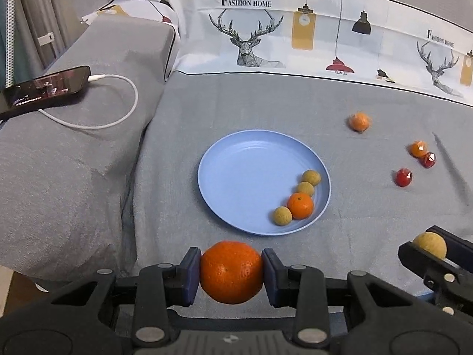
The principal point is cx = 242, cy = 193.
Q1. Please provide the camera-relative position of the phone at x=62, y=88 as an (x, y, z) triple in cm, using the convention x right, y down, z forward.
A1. [-22.0, -12.7, 28.8]

